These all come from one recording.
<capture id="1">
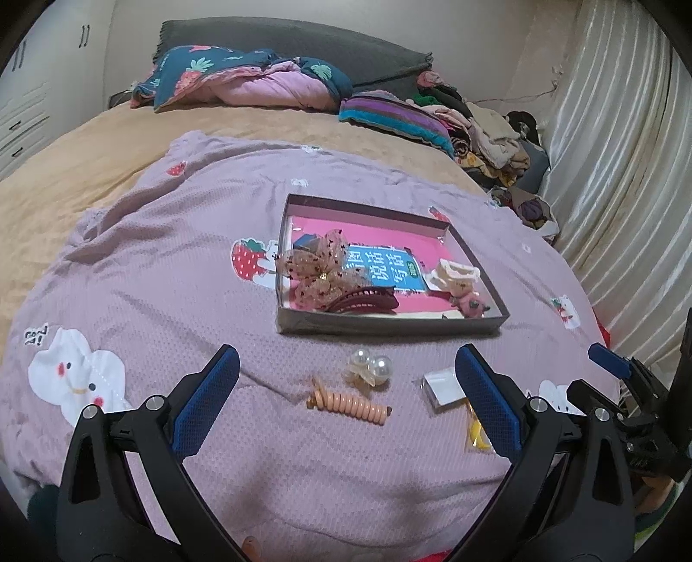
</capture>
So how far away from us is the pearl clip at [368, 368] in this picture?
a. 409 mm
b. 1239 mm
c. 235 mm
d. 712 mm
c.
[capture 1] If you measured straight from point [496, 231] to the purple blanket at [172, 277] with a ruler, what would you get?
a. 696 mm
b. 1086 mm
a.
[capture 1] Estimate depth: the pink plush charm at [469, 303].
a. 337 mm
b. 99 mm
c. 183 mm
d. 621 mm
a.
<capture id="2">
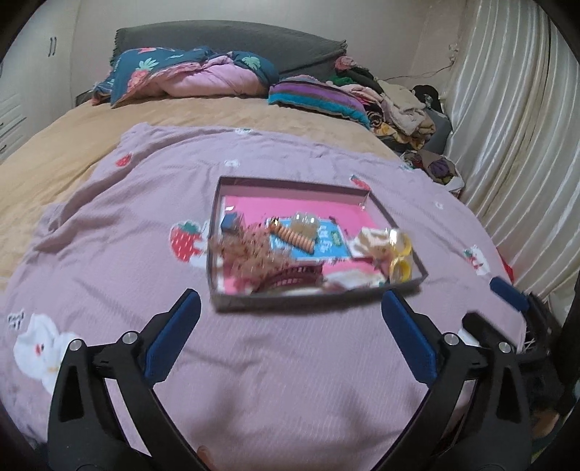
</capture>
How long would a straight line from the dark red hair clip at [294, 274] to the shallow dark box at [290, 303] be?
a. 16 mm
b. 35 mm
b.
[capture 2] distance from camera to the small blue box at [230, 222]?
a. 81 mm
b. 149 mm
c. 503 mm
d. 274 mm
d.
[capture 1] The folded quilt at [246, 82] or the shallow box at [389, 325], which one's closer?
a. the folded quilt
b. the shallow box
b.
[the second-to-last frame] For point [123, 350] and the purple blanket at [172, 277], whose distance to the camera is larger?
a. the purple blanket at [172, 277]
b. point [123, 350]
a.
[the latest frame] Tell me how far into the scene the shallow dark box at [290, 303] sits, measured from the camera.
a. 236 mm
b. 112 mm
a.
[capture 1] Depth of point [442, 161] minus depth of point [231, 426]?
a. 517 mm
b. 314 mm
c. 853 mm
c.
